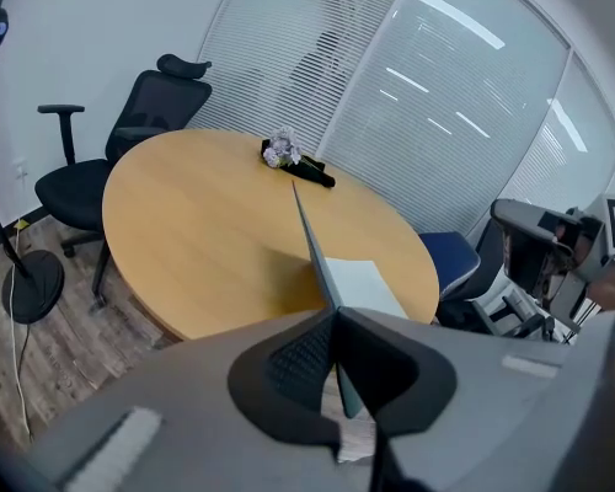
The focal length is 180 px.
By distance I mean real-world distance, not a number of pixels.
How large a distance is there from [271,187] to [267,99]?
81.1cm

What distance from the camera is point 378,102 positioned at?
74.0cm

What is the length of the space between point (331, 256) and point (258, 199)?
209mm

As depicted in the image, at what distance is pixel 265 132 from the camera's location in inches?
39.10

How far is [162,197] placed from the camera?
0.953ft

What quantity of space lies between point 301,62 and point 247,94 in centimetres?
38.2

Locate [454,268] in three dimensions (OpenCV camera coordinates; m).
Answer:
(0.647, 0.125, 0.682)

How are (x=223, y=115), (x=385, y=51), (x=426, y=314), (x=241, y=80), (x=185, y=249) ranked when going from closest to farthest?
(x=185, y=249) < (x=426, y=314) < (x=385, y=51) < (x=241, y=80) < (x=223, y=115)

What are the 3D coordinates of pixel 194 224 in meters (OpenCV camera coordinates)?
(-0.184, -0.030, 0.284)

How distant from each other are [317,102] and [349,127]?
8.90 inches

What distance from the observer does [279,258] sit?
31.0 cm

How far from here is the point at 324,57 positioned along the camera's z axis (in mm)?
672

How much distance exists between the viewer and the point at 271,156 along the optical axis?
56.4 cm

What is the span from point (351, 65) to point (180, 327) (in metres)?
1.171

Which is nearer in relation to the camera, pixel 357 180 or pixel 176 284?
pixel 176 284

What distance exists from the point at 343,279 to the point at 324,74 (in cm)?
104.3

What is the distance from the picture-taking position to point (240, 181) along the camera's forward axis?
1.451ft

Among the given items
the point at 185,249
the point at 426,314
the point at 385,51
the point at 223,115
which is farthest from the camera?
the point at 223,115

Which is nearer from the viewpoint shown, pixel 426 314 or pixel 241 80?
pixel 426 314

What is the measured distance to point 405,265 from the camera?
1.532ft

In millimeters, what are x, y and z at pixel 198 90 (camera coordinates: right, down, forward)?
(-627, -805, 729)

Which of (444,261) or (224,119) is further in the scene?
(224,119)

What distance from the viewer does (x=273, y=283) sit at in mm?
271
